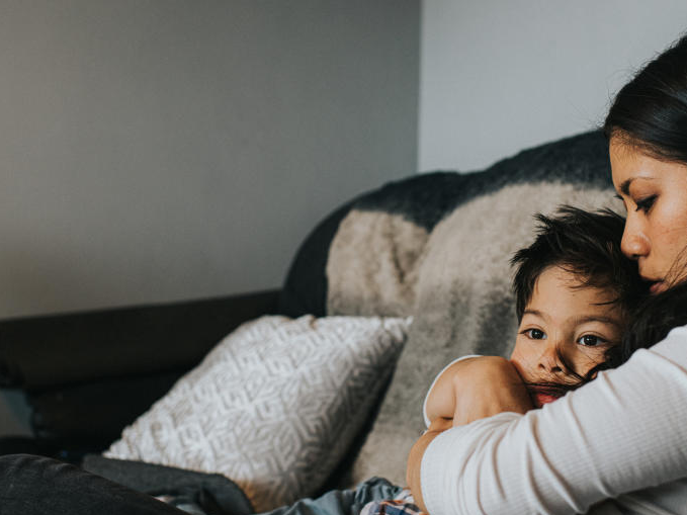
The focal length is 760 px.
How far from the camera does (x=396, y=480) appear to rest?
1352 mm

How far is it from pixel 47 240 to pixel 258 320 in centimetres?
64

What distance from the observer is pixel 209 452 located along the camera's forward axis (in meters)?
1.46

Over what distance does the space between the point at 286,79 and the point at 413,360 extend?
1.16 metres

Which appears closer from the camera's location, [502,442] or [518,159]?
[502,442]

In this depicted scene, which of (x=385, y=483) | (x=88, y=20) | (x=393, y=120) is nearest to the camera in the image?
(x=385, y=483)

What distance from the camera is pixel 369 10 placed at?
2410 mm

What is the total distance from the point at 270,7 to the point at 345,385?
128cm

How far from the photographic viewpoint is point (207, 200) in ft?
7.35

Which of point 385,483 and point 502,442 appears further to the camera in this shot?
point 385,483

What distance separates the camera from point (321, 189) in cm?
240

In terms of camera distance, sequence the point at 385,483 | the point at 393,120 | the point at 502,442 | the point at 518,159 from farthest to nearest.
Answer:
the point at 393,120, the point at 518,159, the point at 385,483, the point at 502,442

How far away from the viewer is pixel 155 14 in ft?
6.95

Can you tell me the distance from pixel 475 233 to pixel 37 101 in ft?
4.08

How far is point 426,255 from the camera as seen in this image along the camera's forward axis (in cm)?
166

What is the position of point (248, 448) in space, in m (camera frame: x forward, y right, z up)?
(1.42, -0.18, -0.36)

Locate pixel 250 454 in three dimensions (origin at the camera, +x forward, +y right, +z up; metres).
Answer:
(1.41, -0.17, -0.37)

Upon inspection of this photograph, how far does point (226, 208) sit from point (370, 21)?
0.76 m

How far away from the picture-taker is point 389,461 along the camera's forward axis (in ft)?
4.59

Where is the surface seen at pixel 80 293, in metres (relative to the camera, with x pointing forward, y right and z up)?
(2.09, -0.71, -0.10)

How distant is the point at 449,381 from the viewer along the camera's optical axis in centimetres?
89

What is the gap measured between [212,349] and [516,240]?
3.03ft

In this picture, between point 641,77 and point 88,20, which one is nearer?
point 641,77
